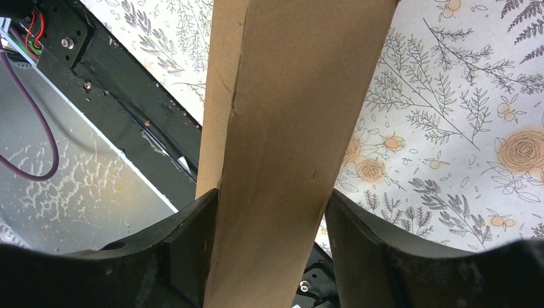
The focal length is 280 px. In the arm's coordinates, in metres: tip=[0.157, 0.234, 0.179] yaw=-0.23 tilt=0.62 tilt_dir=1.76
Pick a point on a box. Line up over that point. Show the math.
Box: at (289, 115)
Going straight down, the gripper lands at: (273, 191)
Error right in the picture ≈ 0.012 m
Error up in the picture ≈ 0.044 m
Picture right, in the arm's axes = (cos(yaw), sin(yaw)) = (cos(-0.23), sin(-0.23)) = (0.974, -0.228)
Picture up, in the arm's axes = (-sin(yaw), cos(yaw)) = (0.228, 0.974)
Move = error right · picture right + error up · picture up = 0.012 · (0.974, -0.228) + 0.044 · (0.228, 0.974) = (0.022, 0.040) m
Target = tip + move = (0.157, 0.234) + (0.022, 0.040) = (0.179, 0.274) m
Distance to move = √(0.022² + 0.040²) = 0.046 m
Lined up before moving (within 0.02 m)? 0.046 ≥ 0.02, so no
